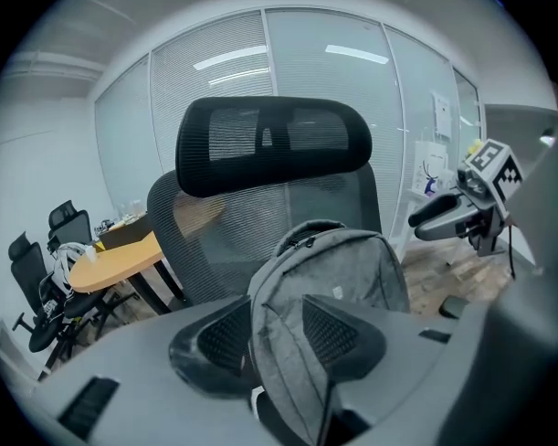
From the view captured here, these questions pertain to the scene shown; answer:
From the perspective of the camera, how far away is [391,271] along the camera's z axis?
0.22 m

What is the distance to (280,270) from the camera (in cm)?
17.1

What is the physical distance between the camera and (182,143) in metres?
0.13

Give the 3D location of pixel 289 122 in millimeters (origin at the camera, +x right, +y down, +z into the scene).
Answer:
(20, -186, 221)

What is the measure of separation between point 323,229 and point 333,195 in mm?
100

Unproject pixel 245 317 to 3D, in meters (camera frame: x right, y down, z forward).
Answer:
(-0.026, 0.072, 0.092)

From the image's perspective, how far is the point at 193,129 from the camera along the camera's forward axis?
14.1 cm

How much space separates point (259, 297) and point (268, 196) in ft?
0.56

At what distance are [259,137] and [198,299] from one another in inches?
11.40

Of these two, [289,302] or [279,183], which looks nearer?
[289,302]

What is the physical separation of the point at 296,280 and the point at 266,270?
1.82 inches

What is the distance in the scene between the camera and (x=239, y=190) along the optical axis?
23.2cm

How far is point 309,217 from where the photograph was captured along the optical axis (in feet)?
0.90

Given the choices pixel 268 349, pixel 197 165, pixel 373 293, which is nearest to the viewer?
pixel 268 349

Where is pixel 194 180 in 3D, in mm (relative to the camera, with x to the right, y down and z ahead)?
(-115, -58, 166)

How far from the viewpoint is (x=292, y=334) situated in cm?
15.1

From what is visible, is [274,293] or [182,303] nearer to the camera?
[274,293]

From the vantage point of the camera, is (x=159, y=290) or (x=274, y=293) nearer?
(x=274, y=293)

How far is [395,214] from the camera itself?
1182 mm

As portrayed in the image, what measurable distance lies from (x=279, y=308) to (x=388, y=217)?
1541mm

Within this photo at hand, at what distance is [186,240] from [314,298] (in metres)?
0.21

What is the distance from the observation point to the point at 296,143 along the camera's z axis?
0.23 m

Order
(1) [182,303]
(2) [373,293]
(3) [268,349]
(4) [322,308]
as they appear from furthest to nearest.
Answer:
(1) [182,303]
(2) [373,293]
(3) [268,349]
(4) [322,308]
